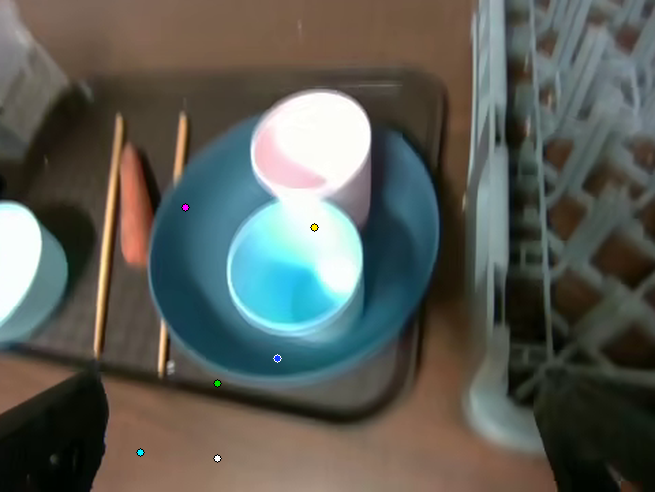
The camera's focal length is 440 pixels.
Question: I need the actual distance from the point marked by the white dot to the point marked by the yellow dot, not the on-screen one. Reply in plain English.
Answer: In the real scene, the point marked by the white dot and the point marked by the yellow dot are separated by 16.8 centimetres, point to point.

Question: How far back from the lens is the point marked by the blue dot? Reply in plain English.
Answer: The distance between the camera and the point marked by the blue dot comes out to 29.2 centimetres.

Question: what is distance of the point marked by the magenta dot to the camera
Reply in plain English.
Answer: The distance between the camera and the point marked by the magenta dot comes out to 33.2 centimetres.

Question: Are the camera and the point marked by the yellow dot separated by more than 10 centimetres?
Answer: yes

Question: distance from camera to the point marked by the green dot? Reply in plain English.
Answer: As far as I can tell, the point marked by the green dot is 30.9 centimetres from the camera.

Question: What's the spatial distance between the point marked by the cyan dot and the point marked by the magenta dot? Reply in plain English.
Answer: The actual distance between the point marked by the cyan dot and the point marked by the magenta dot is close to 17.7 centimetres.

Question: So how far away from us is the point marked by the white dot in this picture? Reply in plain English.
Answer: Along the camera's viewing axis, the point marked by the white dot is 29.1 centimetres out.

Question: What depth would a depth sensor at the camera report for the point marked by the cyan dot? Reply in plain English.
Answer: The z-distance from the camera to the point marked by the cyan dot is 30.3 centimetres.

